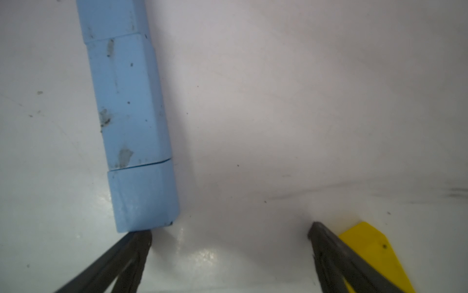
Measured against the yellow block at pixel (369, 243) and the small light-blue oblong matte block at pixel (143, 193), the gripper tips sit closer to the small light-blue oblong matte block.
